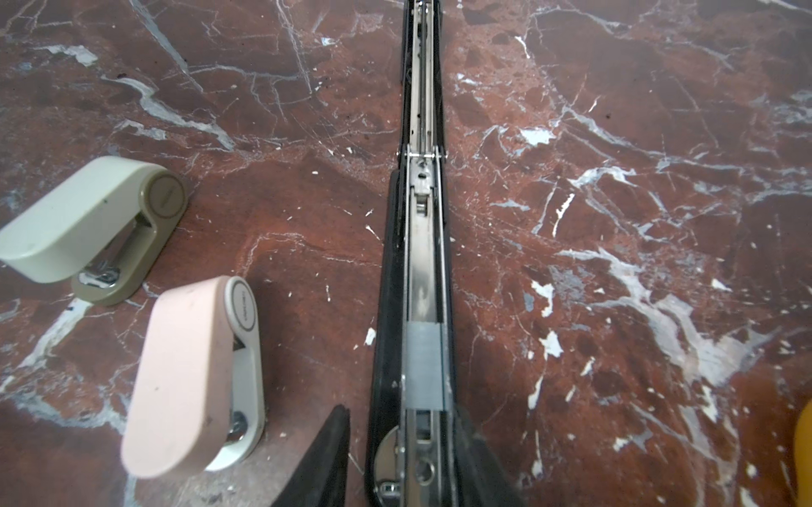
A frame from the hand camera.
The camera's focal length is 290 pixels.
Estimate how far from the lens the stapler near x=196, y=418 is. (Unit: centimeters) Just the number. 8.3
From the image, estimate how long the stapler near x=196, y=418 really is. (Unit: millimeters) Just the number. 58
